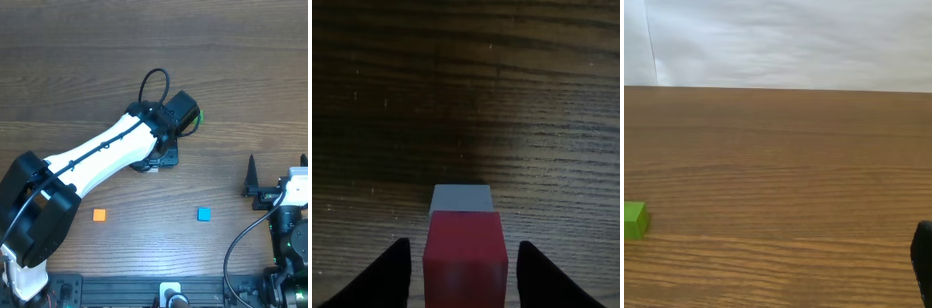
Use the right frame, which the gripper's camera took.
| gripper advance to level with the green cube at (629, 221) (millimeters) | 153 |
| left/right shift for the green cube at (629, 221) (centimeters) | 13.3 left |
